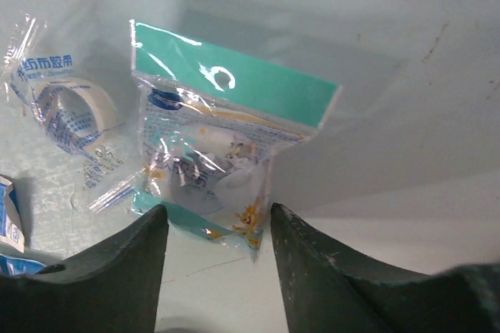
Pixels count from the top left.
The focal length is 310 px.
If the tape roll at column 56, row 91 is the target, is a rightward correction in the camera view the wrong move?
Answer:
Yes
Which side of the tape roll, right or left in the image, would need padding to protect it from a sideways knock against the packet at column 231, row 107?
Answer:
Right
